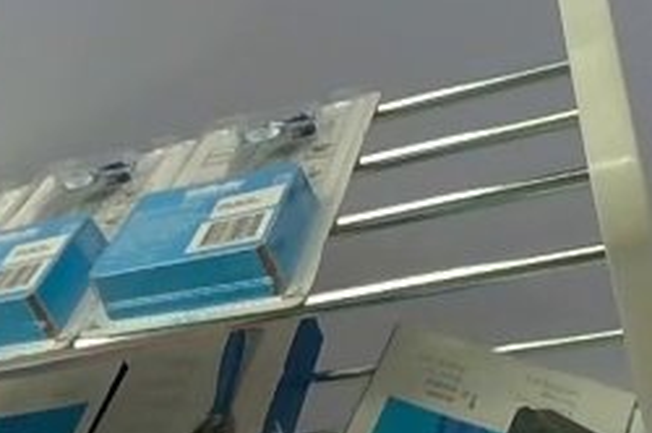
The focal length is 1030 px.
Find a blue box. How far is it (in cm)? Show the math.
Location: (222, 241)
Edge pixels: (96, 270), (313, 224)
Apparent size = sqrt((313 - 96)^2 + (270 - 224)^2) = 222 px
Real size ≈ 9.1 cm
Distance = focal length * real size / apparent size = 1030 * 9.1 / 222 = 42.2 cm
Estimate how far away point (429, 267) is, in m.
0.74
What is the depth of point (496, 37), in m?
0.66
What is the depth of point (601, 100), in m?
0.35
